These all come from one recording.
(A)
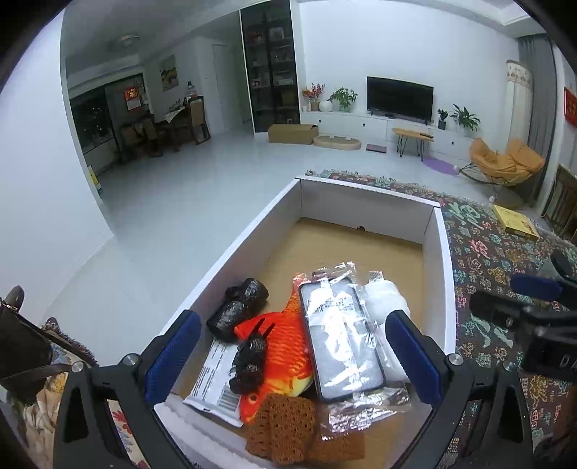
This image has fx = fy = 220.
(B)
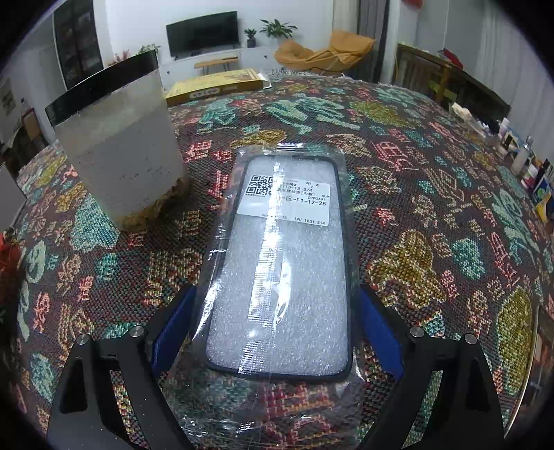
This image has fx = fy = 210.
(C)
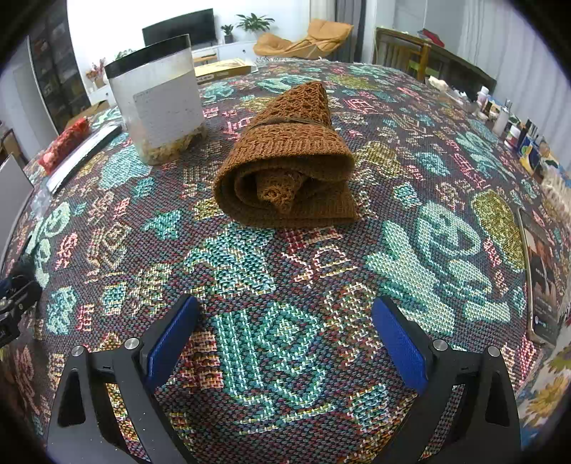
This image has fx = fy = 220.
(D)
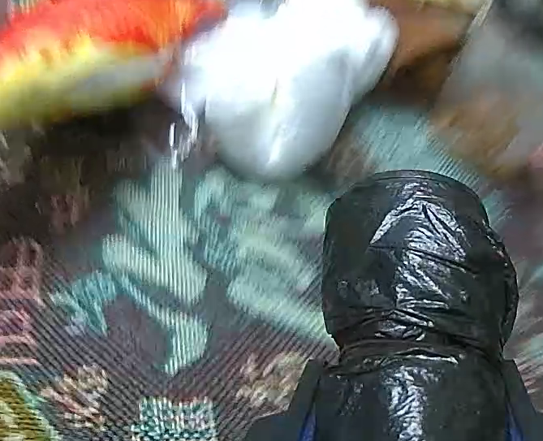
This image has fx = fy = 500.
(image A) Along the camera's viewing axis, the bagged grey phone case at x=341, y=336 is 25.4 centimeters out.
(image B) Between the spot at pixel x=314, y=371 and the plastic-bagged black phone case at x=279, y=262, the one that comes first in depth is the spot at pixel x=314, y=371.
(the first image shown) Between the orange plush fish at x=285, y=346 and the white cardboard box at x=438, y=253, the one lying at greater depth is the white cardboard box.
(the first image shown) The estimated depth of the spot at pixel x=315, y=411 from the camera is 19.1 centimeters.
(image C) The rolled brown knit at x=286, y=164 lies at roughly 10.3 centimeters from the camera.
